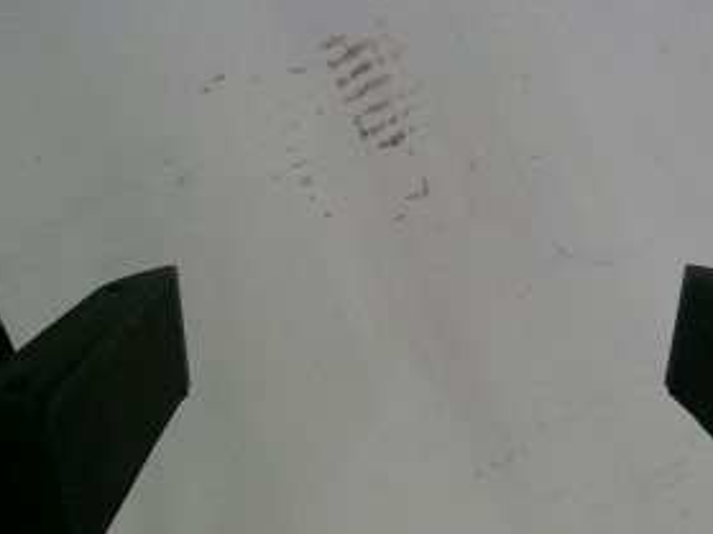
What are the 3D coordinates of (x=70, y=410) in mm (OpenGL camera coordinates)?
(-33, -16, -65)

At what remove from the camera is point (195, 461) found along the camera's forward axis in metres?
0.32

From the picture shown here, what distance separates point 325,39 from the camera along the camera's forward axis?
1.039 ft

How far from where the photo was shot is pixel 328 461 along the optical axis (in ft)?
1.04

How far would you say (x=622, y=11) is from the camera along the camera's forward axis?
323 mm

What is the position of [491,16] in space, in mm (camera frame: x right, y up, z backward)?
(80, 147, -320)

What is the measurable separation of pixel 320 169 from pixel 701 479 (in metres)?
0.29

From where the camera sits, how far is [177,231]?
12.36 inches

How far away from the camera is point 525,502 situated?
321 millimetres

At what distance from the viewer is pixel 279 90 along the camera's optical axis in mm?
316

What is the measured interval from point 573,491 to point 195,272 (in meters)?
0.25

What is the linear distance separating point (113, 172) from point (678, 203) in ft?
1.08

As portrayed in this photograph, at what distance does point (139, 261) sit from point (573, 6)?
0.29 metres

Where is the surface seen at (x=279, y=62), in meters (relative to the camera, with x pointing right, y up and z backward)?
(-0.043, 0.117, -0.316)

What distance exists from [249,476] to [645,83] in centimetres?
32.6

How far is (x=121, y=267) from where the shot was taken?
313mm

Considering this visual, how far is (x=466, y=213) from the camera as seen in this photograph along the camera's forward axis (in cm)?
31.9

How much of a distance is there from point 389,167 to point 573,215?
11.2cm
